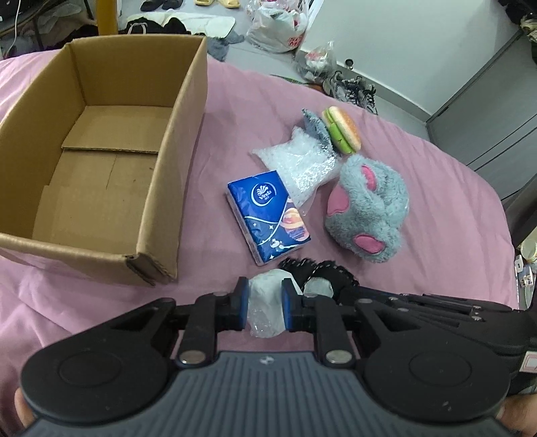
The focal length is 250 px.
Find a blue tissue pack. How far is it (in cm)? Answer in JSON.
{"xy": [268, 215], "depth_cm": 19.4}
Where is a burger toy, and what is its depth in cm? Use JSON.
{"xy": [342, 129], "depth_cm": 24.3}
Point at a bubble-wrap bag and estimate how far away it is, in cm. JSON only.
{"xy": [298, 165], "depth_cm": 22.7}
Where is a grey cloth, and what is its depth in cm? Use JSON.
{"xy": [313, 122], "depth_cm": 23.7}
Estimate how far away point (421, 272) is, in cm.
24.3
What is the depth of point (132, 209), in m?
0.190
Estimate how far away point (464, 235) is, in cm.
29.1
